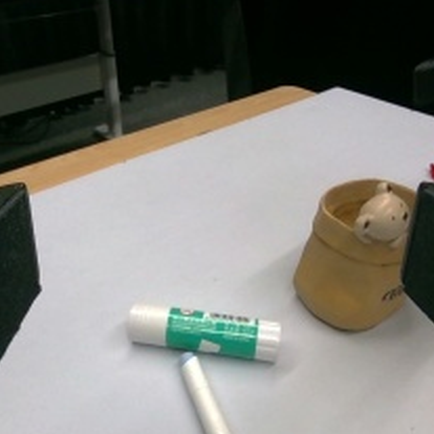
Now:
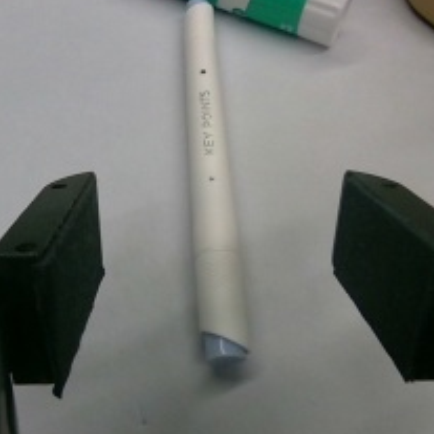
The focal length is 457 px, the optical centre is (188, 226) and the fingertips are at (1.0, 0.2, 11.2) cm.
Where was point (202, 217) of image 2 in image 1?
out of view
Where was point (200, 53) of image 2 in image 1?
[205, 401]
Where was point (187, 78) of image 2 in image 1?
[202, 419]
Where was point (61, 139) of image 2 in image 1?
out of view
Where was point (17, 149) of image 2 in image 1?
out of view
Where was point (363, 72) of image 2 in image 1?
[302, 374]
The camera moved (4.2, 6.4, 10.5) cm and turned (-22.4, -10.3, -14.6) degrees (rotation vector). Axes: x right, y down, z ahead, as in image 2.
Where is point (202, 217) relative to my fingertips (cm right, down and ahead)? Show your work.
Match in image 1: out of view, so can't triangulate
Depth by eye ≈ 13.6 cm
Right of the camera = (x - centre x) * depth / focal length = (202 - 188) * 13.6 / 457 = 0.4 cm
Down from the camera = (y - centre y) * depth / focal length = (217 - 226) * 13.6 / 457 = -0.3 cm
Offset = (right, down, depth) - fingertips = (0.4, -0.3, 13.6) - (1.0, 0.2, 11.2) = (-0.6, -0.5, 2.4) cm
Would the fingertips close on that exact spot? no
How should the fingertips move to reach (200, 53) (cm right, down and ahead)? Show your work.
Match in image 1: (205, 401)
Lens distortion: small
Without the rotation = (205, 401) rotated by (22.4, 10.3, 14.6) degrees = (264, 226)
Shift in y = 226 - 53 = 173 px
Pixels from centre = 226 - 226 = 0 px
Depth = (focal length * move down - pixels from centre * move ahead) / shift = (457 * 6.4 - 0 * 10.5) / 173 = (2924.8 - 0) / 173 = 2924.8 / 173 = 16.9 cm
Right of the camera = (x - centre x) * depth / focal length = (200 - 188) * 16.9 / 457 = 0.4 cm
Down from the camera = (y - centre y) * depth / focal length = (53 - 226) * 16.9 / 457 = -6.4 cm
Offset = (right, down, depth) - fingertips = (0.4, -6.4, 16.9) - (1.0, 0.2, 11.2) = (-0.6, -6.6, 5.7) cm
Would the fingertips close on that exact spot? no
